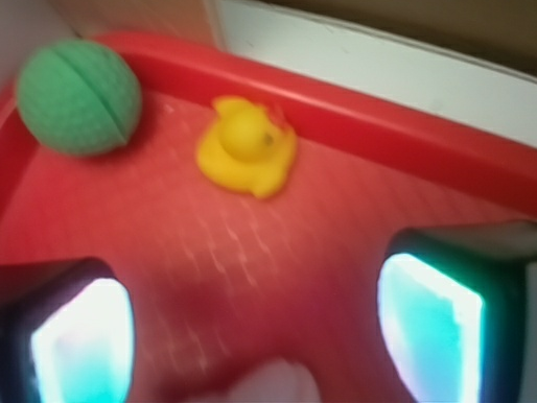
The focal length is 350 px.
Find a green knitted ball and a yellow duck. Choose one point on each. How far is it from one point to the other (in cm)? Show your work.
Green knitted ball: pixel (78, 96), depth ≈ 10.5 cm
Yellow duck: pixel (247, 146), depth ≈ 10.6 cm
Gap across the image ≈ 5.5 cm
Depth gap = 10.6 − 10.5 = 0.1 cm
Total distance = √(gap across the image² + depth gap²) = √(5.5² + 0.1²) = 5.5 cm
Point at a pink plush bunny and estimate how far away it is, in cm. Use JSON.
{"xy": [261, 384], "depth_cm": 8.8}
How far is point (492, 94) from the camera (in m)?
0.139
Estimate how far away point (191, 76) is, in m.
0.127
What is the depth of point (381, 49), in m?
0.148
